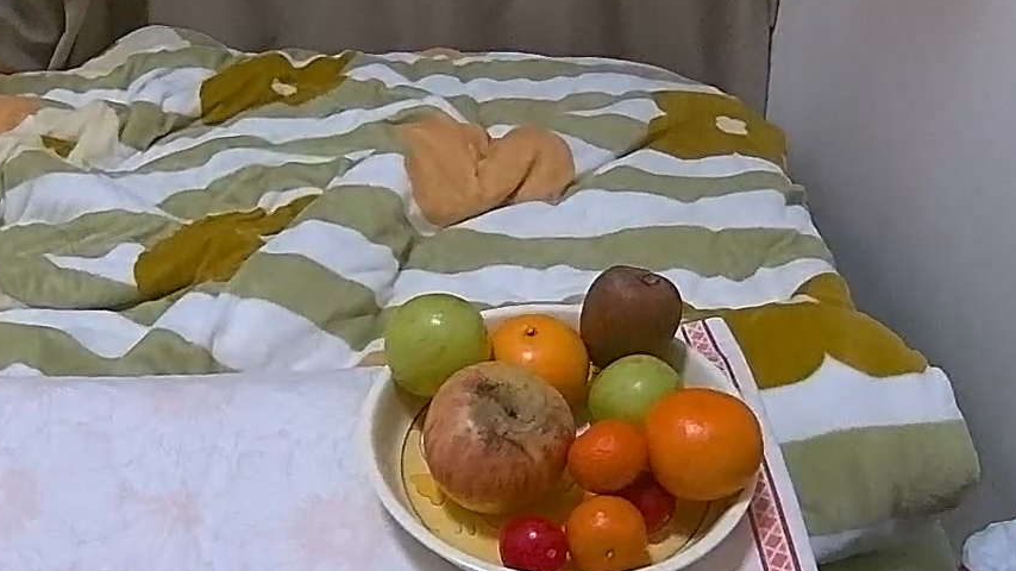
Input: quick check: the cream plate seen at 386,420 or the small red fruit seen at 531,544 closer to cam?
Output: the small red fruit
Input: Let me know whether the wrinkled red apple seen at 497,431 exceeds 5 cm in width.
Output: yep
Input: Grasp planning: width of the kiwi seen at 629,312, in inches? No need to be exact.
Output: about 2 in
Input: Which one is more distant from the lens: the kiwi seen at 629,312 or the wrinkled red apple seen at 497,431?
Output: the kiwi
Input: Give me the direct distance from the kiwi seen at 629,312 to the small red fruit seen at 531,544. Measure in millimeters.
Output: about 143 mm
